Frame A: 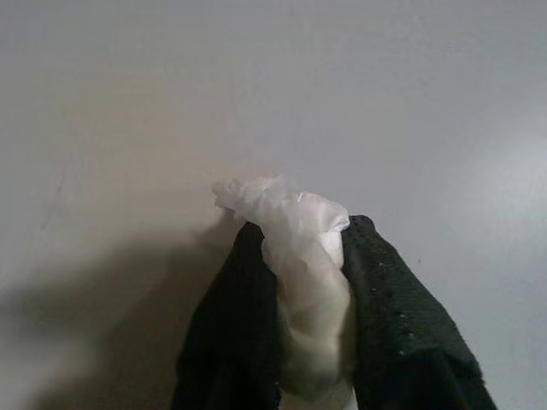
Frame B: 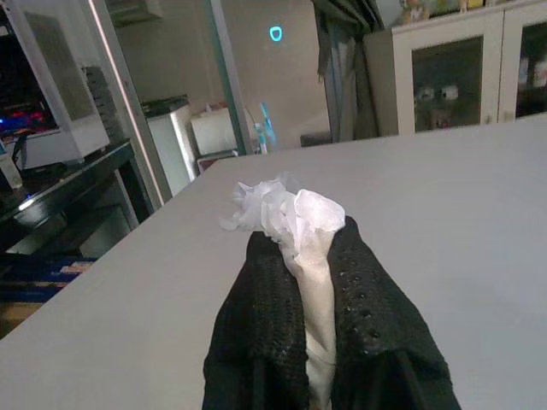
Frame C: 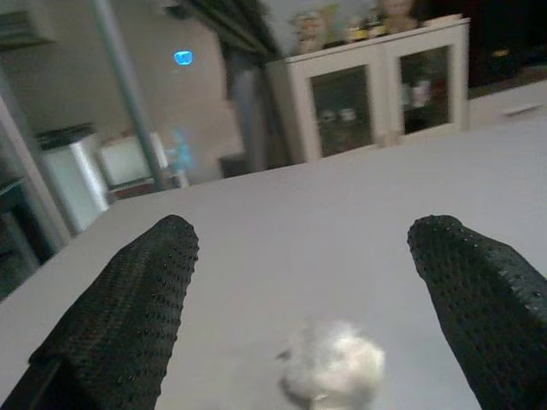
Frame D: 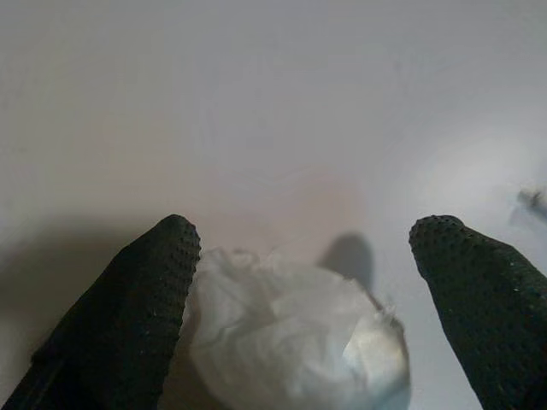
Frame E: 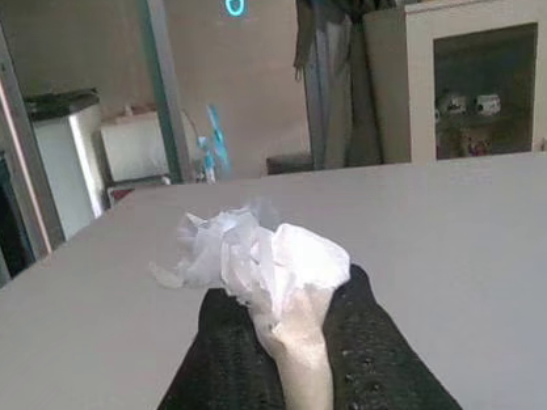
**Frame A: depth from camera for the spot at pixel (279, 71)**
About 4.8 in.

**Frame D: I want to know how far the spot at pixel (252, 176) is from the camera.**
Looks like 4.7 in.

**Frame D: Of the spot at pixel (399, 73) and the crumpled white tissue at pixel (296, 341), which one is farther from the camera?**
I'd go with the spot at pixel (399, 73).

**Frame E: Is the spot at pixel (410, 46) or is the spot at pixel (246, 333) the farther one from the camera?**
The spot at pixel (410, 46), it's more distant.

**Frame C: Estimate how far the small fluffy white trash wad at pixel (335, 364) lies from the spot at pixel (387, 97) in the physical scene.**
They're about 48.5 in apart.

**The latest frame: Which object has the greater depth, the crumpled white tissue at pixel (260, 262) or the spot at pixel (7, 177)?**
The spot at pixel (7, 177) is the farther one.

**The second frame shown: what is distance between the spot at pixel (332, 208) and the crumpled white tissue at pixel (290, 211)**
My estimate is 0.4 in.

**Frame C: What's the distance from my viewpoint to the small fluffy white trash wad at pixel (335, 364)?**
The small fluffy white trash wad at pixel (335, 364) sits about 7.0 in away.

